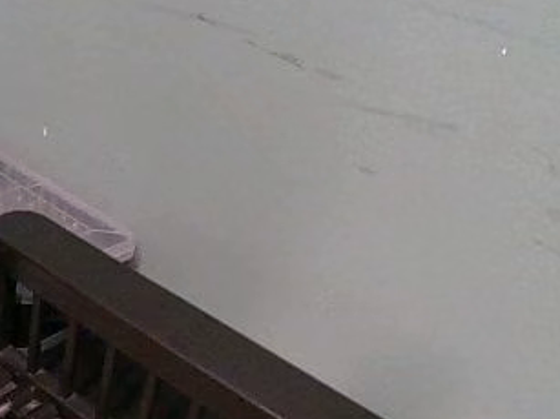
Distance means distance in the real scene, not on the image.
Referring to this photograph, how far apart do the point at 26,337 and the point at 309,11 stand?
0.209m

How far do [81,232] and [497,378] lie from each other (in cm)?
23.1

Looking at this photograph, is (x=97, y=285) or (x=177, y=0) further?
(x=177, y=0)

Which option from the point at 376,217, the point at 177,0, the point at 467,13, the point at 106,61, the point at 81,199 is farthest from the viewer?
the point at 81,199

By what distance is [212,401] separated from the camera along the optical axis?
271 millimetres

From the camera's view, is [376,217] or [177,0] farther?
[177,0]

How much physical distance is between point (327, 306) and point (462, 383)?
0.072m

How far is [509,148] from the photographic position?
30.0 cm

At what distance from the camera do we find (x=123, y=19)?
386mm

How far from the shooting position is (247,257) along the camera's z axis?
15.05 inches

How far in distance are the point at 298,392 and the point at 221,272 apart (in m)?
0.134

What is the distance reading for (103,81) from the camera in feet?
1.330

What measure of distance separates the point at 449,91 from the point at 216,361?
0.143 metres

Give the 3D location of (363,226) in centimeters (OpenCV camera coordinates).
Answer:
(3.8, 0.9, 34.2)

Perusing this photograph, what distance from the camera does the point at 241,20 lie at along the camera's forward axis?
0.348 meters

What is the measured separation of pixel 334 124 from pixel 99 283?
12.8cm

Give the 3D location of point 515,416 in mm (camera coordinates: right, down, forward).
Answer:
(102, 91, 326)

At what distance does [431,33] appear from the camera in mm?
305

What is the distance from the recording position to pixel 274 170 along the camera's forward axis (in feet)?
1.180

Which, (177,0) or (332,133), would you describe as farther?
(177,0)

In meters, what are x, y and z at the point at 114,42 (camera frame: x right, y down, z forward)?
(-0.091, -0.092, 0.393)

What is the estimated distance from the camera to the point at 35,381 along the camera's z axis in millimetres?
329

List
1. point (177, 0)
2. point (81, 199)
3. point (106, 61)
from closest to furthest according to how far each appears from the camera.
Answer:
1. point (177, 0)
2. point (106, 61)
3. point (81, 199)
